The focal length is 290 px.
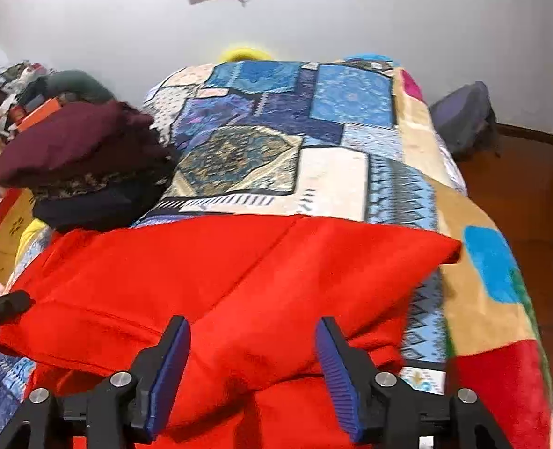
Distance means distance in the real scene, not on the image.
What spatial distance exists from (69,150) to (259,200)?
28.4 cm

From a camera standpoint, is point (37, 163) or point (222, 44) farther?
point (222, 44)

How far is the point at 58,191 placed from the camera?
0.387 m

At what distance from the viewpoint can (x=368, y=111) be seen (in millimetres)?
607

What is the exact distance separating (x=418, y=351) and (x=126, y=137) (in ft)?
1.422

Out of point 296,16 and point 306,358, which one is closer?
point 306,358

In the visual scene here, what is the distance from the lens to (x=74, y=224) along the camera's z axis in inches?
16.67

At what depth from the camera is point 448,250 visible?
170 mm

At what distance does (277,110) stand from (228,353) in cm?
57.7

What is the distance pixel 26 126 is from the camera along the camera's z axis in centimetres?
99.2

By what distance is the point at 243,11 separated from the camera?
109.7 cm

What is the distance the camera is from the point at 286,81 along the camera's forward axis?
651 millimetres

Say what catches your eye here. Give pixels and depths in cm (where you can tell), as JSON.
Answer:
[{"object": "purple bag", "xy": [465, 115], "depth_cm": 104.7}, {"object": "red garment", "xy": [236, 270]}, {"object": "blanket", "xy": [333, 167], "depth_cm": 33.7}]

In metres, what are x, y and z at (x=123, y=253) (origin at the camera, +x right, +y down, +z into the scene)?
(-0.136, 0.024, 0.229)

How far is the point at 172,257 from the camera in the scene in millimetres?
226

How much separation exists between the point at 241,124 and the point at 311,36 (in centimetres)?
104.4

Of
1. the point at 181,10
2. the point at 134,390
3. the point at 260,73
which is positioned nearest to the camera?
the point at 134,390

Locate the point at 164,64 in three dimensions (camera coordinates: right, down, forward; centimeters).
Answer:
(-58.2, -89.3, 131.0)
